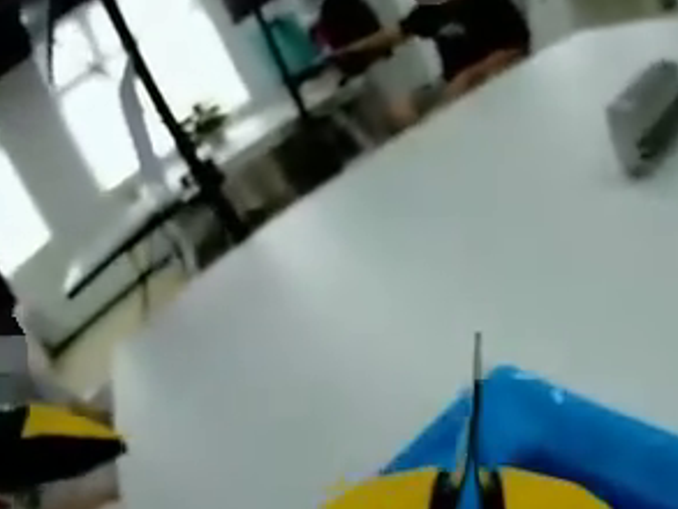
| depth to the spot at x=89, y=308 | 3.89 metres |
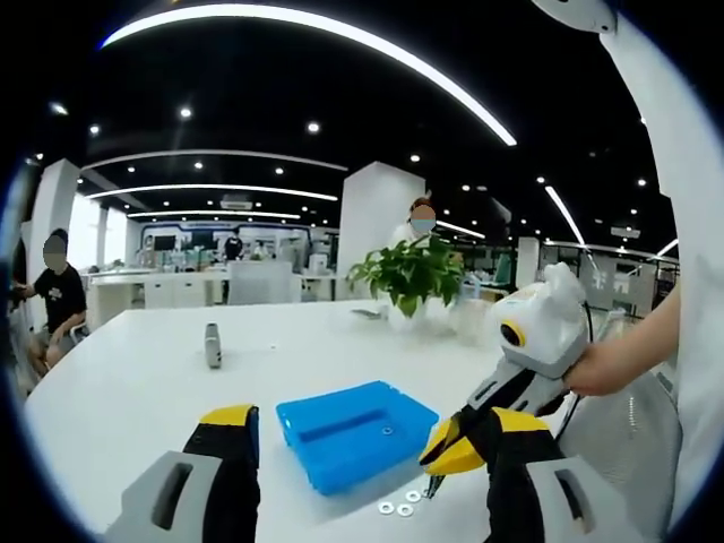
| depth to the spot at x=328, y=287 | 3.87 metres |
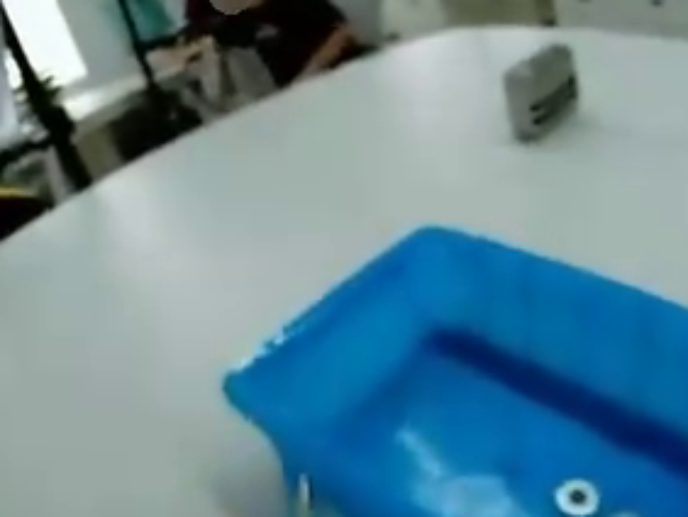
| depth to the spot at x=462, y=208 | 0.36 metres |
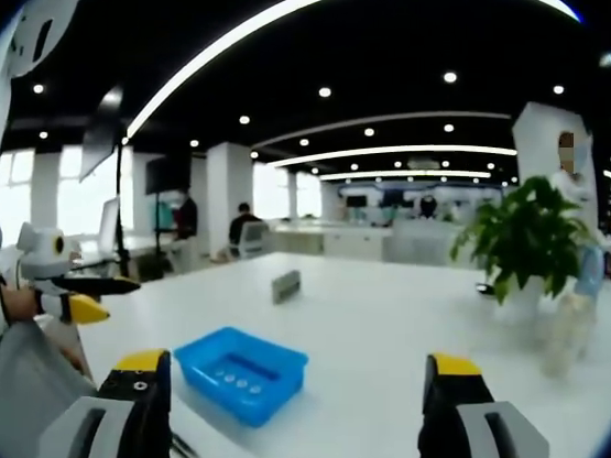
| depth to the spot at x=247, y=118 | 3.51 metres |
